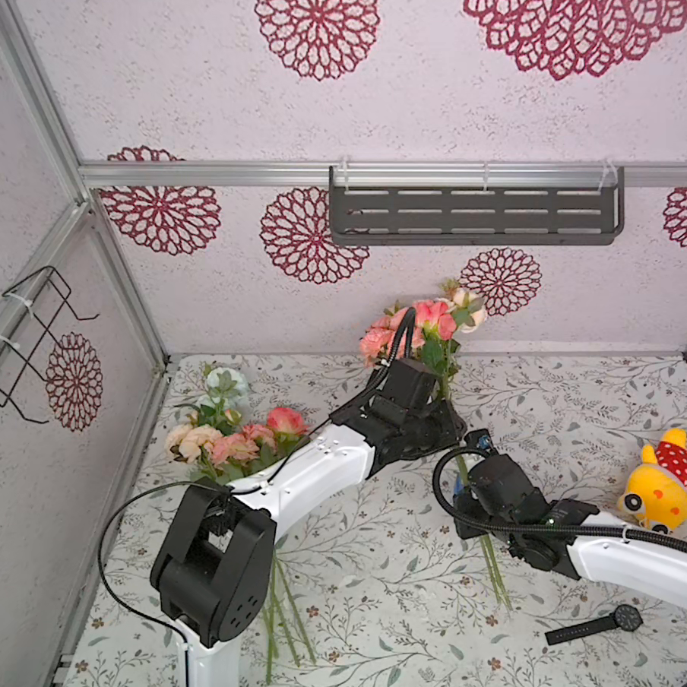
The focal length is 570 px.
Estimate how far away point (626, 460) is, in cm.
106.3
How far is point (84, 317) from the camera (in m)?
0.896
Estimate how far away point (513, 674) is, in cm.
82.4
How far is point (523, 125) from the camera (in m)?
0.903
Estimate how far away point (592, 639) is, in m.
0.860
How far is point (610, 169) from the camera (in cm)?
93.2
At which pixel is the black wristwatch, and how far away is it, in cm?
(627, 617), 87.3 cm
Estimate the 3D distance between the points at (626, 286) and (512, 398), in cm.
32.4
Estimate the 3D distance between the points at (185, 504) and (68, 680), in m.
0.519
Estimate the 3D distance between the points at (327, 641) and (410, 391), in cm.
42.1
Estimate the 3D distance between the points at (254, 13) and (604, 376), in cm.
90.2
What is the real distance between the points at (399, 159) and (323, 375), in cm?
46.3
